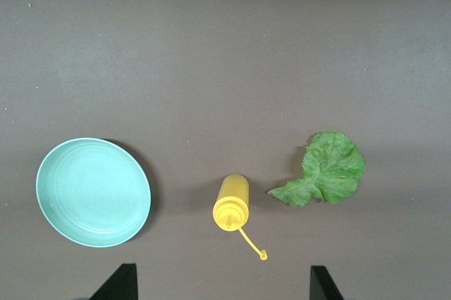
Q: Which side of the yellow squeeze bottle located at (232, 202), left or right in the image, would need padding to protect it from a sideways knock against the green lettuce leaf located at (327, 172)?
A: right
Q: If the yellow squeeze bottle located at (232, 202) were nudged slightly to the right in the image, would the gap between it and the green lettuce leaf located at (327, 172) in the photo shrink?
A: yes
